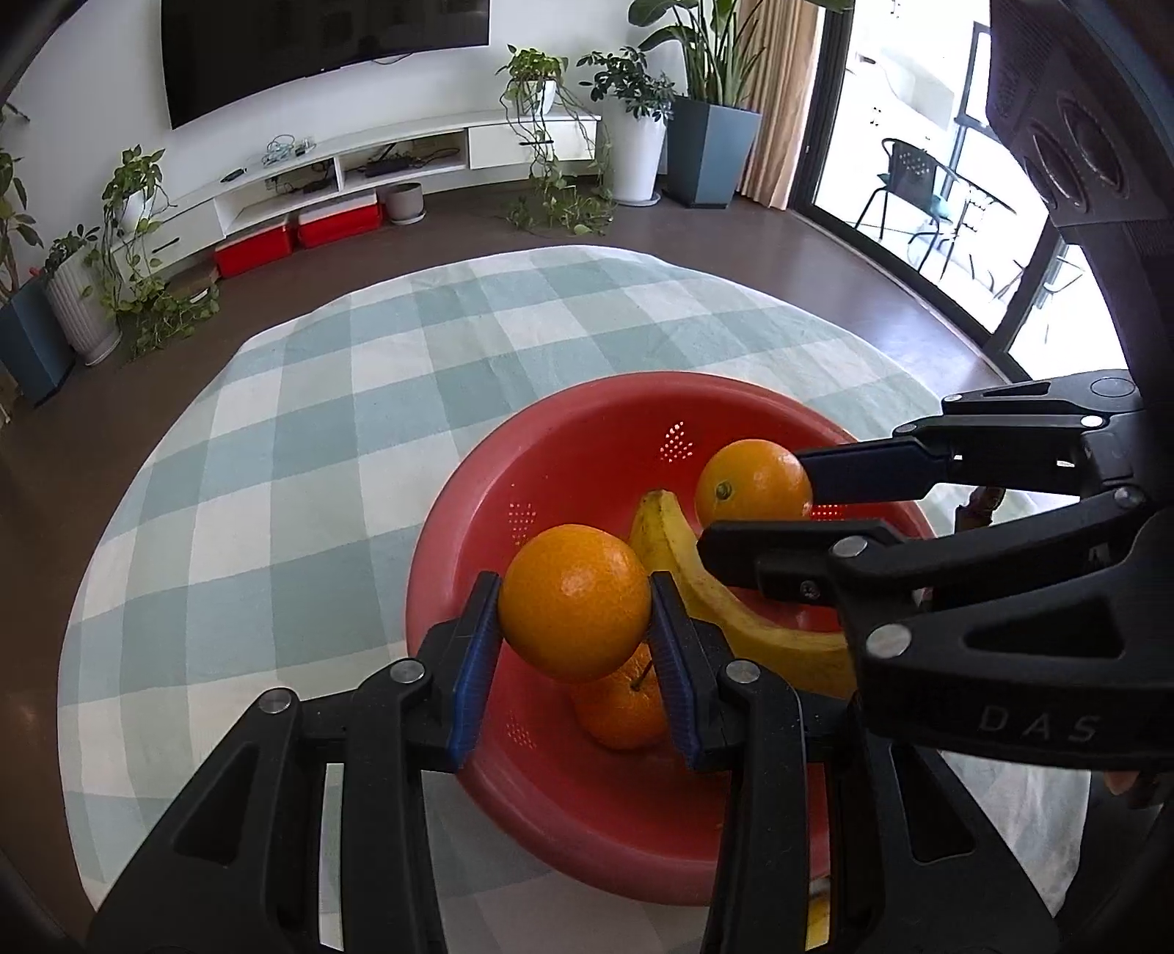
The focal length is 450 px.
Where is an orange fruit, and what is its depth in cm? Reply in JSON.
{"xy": [577, 597], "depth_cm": 9.7}
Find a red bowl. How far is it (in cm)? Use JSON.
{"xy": [629, 823], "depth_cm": 9.7}
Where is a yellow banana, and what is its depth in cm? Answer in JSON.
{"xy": [813, 660], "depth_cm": 11.6}
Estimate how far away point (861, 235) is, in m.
1.756
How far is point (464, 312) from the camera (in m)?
0.309
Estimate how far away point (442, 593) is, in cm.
12.3
